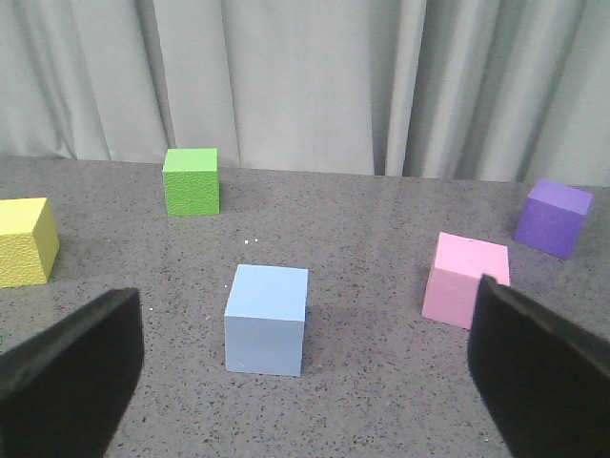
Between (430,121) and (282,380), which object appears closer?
(282,380)

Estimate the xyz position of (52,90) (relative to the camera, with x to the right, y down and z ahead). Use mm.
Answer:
(-341, -158, 636)

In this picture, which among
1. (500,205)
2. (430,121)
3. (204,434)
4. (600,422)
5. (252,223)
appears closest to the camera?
(600,422)

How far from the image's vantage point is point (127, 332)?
88mm

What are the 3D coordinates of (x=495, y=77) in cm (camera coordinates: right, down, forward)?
(26.0, -17.8, 64.6)

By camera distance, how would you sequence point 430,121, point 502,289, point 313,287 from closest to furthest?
point 502,289 → point 313,287 → point 430,121

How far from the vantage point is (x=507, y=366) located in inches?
3.44

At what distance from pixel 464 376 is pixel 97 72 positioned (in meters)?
0.544

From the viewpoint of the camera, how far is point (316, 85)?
62.4 centimetres

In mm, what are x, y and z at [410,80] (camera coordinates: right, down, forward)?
(139, -169, 623)

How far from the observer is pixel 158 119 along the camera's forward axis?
2.104 ft

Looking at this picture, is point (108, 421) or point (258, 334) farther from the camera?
point (258, 334)

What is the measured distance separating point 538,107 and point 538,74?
5.5 centimetres

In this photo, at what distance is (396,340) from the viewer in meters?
0.414

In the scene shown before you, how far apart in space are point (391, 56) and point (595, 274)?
35.4 cm

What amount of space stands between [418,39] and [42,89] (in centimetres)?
49.9

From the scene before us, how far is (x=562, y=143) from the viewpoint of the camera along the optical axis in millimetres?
684

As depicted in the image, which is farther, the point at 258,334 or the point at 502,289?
the point at 258,334

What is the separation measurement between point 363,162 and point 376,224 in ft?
0.463

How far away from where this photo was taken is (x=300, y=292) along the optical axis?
36.9 centimetres

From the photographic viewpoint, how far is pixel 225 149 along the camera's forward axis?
0.663 meters

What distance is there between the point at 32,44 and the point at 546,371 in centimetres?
69.5

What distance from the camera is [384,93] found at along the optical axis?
645 mm
